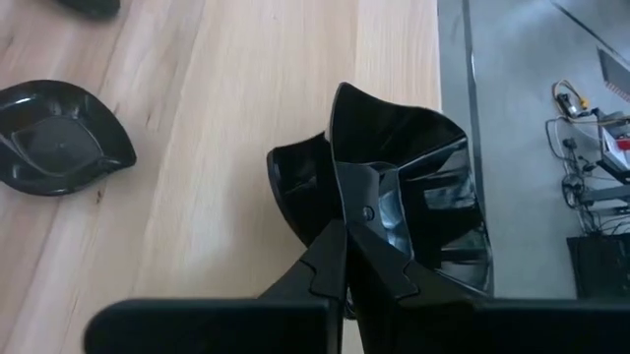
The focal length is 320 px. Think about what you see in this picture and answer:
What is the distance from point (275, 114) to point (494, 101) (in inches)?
98.43

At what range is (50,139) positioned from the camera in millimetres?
236

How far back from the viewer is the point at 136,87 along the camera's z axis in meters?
0.297

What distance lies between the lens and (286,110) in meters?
0.195

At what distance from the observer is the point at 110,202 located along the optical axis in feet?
0.871

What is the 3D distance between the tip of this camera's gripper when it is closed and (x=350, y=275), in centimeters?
2.0

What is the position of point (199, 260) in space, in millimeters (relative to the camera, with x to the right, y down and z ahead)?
(-55, 39, 151)

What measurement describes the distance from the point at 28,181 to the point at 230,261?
0.597ft

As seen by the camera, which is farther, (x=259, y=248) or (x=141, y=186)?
(x=141, y=186)

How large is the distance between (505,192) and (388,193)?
7.470 feet

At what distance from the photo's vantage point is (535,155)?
7.694ft

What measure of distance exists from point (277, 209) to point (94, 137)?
179 millimetres

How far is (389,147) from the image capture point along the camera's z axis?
0.496ft

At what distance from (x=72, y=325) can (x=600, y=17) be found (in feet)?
16.769

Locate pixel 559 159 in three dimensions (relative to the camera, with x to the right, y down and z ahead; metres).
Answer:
(1.921, -0.145, 2.490)

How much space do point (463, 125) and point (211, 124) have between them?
213.8 centimetres

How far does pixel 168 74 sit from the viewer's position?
0.315 metres

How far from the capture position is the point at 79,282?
24.3 centimetres

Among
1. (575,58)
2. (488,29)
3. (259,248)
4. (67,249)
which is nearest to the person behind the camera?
(259,248)

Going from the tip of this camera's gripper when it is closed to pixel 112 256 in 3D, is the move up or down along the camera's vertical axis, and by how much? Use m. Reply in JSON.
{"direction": "down", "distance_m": 0.045}

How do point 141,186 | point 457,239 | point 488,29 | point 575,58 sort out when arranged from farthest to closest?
point 575,58, point 488,29, point 141,186, point 457,239

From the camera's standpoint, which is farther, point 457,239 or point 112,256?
point 112,256

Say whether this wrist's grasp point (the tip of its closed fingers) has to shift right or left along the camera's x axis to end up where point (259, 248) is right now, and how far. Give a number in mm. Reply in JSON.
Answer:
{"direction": "left", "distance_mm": 40}

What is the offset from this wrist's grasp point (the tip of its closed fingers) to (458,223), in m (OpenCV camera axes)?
(0.053, 0.002, 0.034)

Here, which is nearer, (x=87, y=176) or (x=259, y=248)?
(x=259, y=248)

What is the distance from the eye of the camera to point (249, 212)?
16.9 centimetres

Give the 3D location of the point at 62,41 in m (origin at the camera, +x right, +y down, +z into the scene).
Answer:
(-0.221, -0.119, 0.276)
